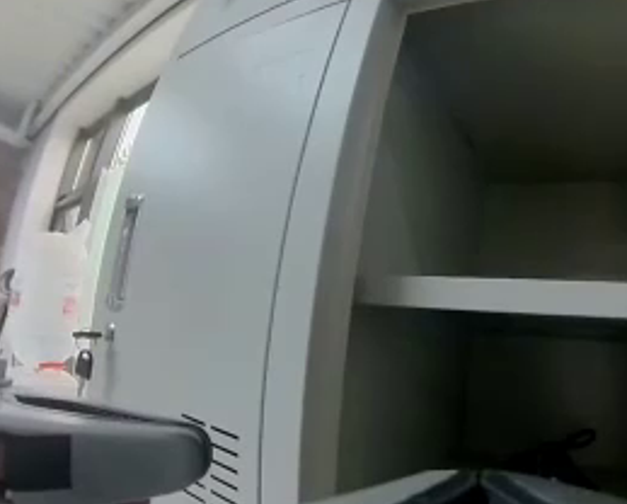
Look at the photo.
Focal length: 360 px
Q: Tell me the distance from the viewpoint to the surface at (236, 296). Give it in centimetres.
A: About 25.2 centimetres
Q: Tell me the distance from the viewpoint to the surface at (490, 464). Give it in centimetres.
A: About 42.4 centimetres
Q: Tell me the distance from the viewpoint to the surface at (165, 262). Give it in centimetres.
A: About 32.0 centimetres
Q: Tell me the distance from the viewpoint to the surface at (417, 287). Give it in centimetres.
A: About 22.8 centimetres
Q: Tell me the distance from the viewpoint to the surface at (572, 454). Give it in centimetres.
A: About 37.2 centimetres
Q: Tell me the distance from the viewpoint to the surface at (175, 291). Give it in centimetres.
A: About 30.1 centimetres
